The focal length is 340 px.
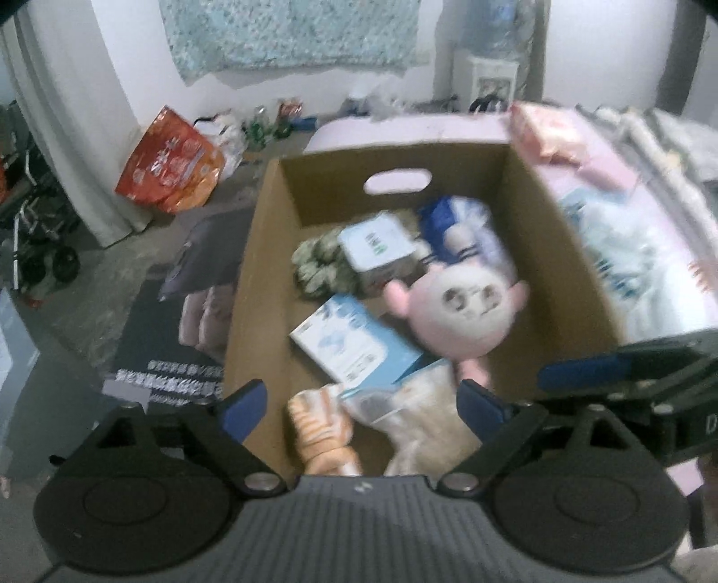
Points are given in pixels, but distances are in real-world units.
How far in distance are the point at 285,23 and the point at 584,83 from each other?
67.30 inches

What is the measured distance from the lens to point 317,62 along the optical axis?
1.310 meters

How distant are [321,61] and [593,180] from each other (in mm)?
1436

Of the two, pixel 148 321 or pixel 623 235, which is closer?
pixel 623 235

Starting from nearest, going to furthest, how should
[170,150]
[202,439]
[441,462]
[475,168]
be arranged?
[202,439], [441,462], [475,168], [170,150]

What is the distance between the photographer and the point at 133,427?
6.8 cm

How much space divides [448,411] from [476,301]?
0.295ft

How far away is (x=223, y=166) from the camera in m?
1.295

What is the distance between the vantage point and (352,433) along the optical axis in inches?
10.71

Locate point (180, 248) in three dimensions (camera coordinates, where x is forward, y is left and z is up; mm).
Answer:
(506, 309, 98)

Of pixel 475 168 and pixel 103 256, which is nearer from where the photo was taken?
pixel 475 168

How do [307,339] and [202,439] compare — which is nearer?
[202,439]

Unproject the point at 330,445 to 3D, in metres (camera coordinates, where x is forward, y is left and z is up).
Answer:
(0.241, 0.024, -0.107)

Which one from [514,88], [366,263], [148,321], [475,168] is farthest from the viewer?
[514,88]

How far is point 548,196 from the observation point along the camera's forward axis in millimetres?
269

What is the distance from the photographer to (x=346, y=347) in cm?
30.2

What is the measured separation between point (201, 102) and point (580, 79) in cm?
214.7

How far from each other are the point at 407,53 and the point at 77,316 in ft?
6.291

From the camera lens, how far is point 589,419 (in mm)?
71

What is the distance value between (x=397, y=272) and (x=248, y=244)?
0.467 ft

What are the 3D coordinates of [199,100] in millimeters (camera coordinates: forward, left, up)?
(1335, 838, 1058)

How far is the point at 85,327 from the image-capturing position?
94.0 cm

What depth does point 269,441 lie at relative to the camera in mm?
229
